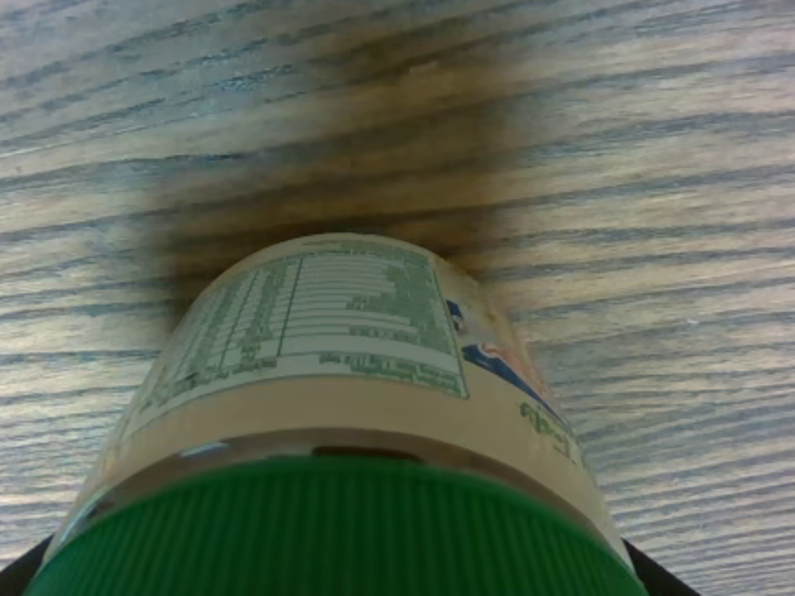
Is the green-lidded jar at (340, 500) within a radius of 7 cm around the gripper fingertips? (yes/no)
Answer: yes
